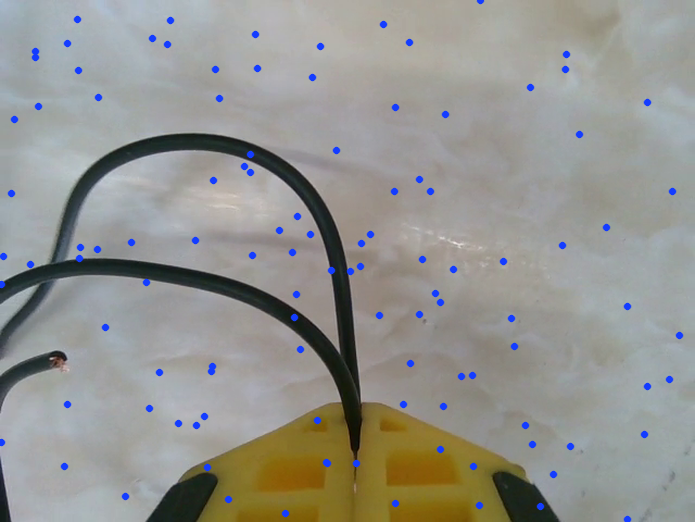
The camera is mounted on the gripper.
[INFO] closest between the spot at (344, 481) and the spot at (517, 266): The spot at (344, 481)
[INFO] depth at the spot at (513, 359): 13.1 centimeters
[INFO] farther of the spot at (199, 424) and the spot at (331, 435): The spot at (199, 424)
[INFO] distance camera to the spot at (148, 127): 11.9 centimeters
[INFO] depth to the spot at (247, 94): 11.8 centimeters
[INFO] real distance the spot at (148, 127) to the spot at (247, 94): 2.9 centimeters
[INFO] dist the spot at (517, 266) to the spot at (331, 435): 7.9 centimeters
